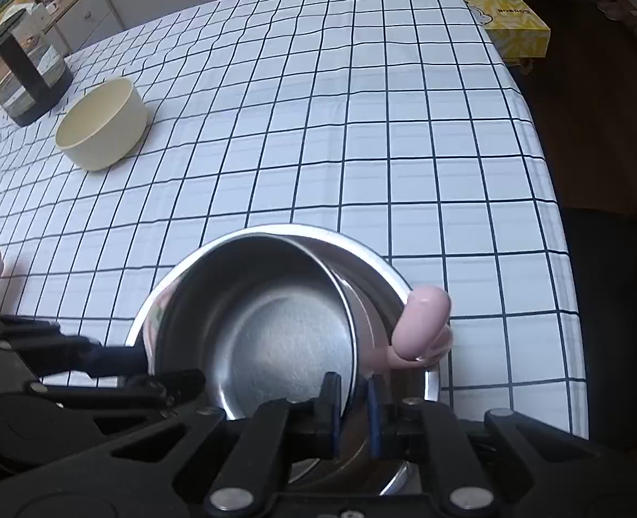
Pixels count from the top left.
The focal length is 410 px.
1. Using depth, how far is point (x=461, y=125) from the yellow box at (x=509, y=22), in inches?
Close to 37.7 inches.
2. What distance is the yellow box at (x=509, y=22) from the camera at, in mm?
Estimated at 960 millimetres.
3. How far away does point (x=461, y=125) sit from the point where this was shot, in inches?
I'd say 13.3 inches.
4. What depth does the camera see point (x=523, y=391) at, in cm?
Close to 22.1 centimetres.
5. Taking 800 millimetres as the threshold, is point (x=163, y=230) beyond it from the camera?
no
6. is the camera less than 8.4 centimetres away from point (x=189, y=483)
yes
